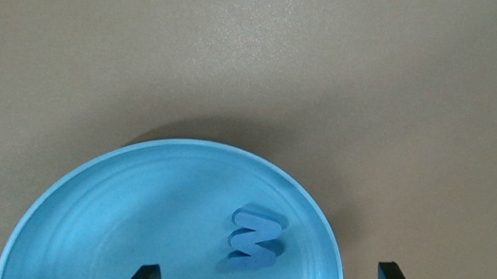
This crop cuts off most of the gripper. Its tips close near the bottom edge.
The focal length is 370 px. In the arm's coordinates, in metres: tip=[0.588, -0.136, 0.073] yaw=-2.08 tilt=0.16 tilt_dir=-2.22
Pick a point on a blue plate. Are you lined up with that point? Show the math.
Blue plate: pixel (156, 201)
Spot straight below the gripper: (259, 214)
Error right in the picture ≈ -0.062 m
Error up in the picture ≈ 0.011 m
Picture right, in the arm's axes = (cos(yaw), sin(yaw)) = (cos(-2.08), sin(-2.08)) = (-0.487, -0.873)
Picture up, in the arm's axes = (-sin(yaw), cos(yaw)) = (0.873, -0.487)
Move = error right · picture right + error up · picture up = -0.062 · (-0.487, -0.873) + 0.011 · (0.873, -0.487) = (0.040, 0.049) m
Goal = tip + move = (0.588, -0.136) + (0.040, 0.049) = (0.628, -0.087) m
Length of the move = √(0.040² + 0.049²) = 0.063 m
Lined up (within 0.02 m)? 0.063 ≥ 0.02, so no
